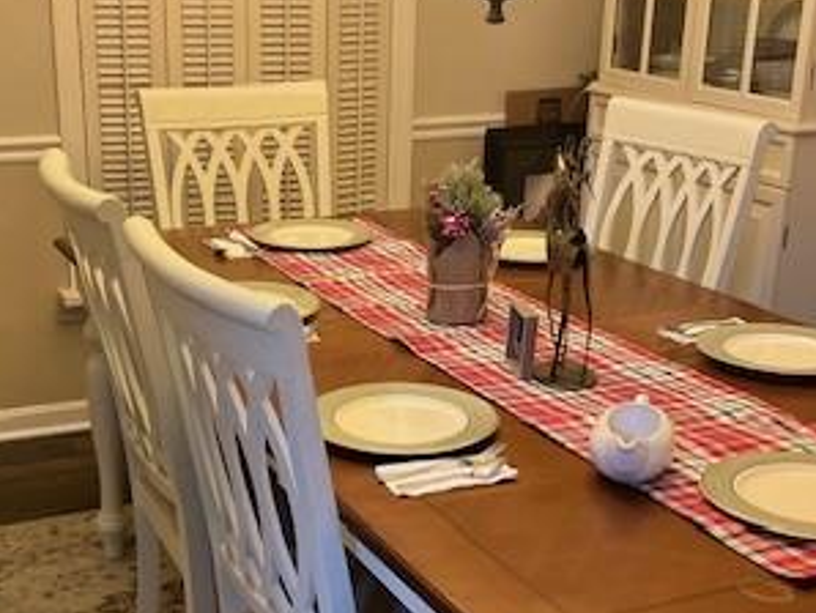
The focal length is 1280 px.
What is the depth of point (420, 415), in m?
1.739
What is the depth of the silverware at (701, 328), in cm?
212.1
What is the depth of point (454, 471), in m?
1.584
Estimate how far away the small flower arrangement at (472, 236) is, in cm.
209.3
